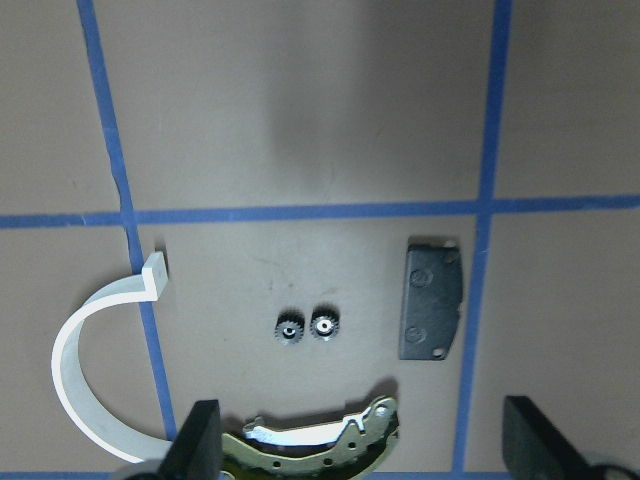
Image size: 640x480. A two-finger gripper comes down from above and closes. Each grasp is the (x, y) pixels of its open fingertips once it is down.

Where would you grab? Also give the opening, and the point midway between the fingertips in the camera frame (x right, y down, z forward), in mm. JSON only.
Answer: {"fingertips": [[276, 311], [302, 344]], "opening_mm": 34, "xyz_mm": [-25, 64, 344]}

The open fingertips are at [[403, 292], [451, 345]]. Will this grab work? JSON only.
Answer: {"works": false, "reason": "finger_hits_object"}

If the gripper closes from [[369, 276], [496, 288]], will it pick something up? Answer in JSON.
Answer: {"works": true}

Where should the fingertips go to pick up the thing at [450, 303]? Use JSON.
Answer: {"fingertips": [[387, 300], [475, 302]]}

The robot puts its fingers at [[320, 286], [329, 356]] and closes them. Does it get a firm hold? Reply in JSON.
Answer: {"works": true}

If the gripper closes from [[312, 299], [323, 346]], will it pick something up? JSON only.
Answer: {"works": true}

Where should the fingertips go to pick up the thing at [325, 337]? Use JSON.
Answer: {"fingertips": [[320, 345], [329, 298]]}

